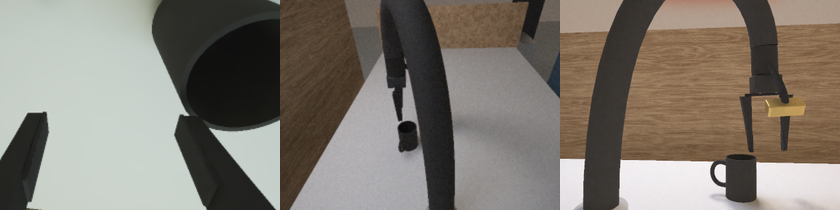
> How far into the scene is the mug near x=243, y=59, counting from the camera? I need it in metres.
0.173 m.
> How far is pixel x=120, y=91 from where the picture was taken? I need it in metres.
0.216 m.
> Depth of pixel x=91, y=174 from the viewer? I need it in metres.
0.289 m.
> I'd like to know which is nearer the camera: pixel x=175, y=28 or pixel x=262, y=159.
Pixel x=175, y=28.
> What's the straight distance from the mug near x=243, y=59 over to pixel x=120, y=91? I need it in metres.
0.100 m.
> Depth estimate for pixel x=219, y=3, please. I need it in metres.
0.119 m.
